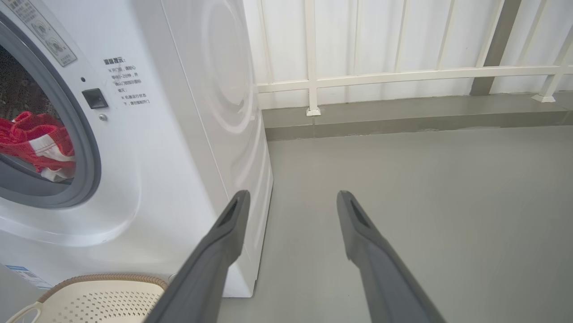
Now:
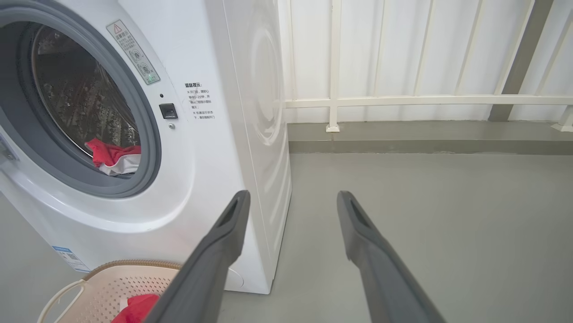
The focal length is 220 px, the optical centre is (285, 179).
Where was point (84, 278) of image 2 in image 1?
[39, 300]
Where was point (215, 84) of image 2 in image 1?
[143, 59]
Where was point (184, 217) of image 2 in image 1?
[140, 225]
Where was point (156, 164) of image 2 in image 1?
[97, 166]
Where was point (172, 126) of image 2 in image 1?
[103, 118]
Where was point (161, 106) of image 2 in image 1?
[85, 93]
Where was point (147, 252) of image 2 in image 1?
[108, 265]
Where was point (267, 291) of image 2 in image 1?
[248, 294]
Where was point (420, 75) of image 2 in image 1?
[400, 50]
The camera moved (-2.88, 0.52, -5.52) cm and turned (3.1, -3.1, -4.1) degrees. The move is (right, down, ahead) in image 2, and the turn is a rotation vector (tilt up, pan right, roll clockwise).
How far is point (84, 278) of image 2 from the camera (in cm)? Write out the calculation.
Same point in image 1: (39, 300)
Lens distortion: too large to triangulate
Depth by eye ≈ 47.6 cm
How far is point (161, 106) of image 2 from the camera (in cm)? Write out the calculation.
Same point in image 1: (85, 93)
Lens distortion: too large to triangulate
Depth by eye ≈ 31.8 cm
